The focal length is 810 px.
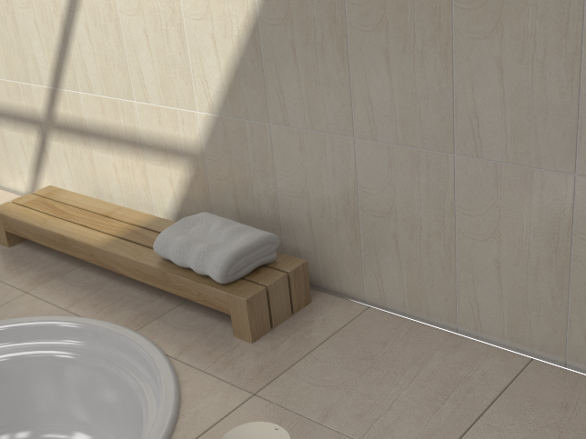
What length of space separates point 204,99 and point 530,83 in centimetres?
107

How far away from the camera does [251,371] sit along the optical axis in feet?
6.83

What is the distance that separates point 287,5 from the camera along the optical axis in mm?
2126

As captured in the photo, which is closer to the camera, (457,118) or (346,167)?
(457,118)

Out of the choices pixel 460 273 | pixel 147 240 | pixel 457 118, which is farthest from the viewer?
pixel 147 240

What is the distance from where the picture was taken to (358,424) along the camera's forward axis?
72.6 inches

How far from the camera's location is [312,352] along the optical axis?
2.13m

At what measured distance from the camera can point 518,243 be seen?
6.34 feet

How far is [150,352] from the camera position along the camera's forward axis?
85.7 inches

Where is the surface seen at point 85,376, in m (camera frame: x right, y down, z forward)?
(-0.60, 0.46, 2.35)

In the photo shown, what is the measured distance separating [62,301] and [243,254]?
2.24ft

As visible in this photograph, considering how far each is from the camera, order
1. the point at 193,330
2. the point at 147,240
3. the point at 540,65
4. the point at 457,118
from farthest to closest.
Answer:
the point at 147,240
the point at 193,330
the point at 457,118
the point at 540,65

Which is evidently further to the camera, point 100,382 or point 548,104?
point 100,382

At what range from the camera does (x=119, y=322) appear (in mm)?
2378

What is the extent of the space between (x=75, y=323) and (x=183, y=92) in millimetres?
777

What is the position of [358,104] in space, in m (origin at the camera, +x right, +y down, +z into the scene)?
(0.17, -0.30, 2.09)

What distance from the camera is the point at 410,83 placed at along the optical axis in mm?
1963

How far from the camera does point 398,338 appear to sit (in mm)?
2153

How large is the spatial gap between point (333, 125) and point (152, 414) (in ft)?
2.91

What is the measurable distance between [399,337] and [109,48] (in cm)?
136

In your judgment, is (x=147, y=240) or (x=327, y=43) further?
(x=147, y=240)

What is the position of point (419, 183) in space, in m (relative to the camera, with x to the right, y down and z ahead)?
(0.32, -0.09, 2.06)

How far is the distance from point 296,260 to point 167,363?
473 millimetres
